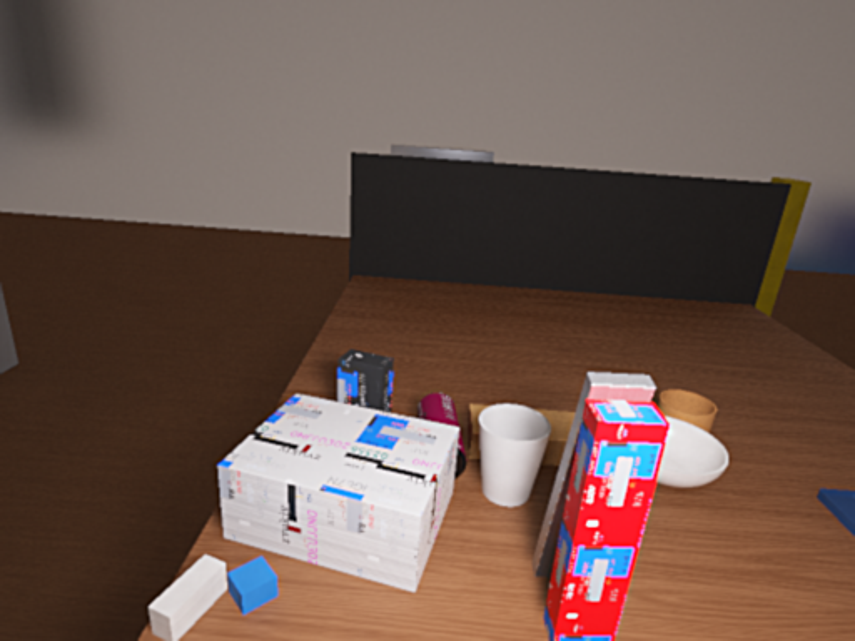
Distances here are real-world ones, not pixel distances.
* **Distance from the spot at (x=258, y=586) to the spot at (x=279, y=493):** 7.9 cm
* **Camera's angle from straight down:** 69 degrees
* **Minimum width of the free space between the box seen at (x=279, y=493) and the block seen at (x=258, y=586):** 2.8 cm
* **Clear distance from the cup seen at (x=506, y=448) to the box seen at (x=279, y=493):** 2.5 cm
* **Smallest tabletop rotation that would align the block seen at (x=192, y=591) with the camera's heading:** 21 degrees
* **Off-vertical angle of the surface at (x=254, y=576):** 89 degrees
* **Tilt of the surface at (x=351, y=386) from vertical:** 0 degrees
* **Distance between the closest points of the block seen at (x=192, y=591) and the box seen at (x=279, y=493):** 4.9 cm
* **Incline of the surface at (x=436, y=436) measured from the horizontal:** 0 degrees
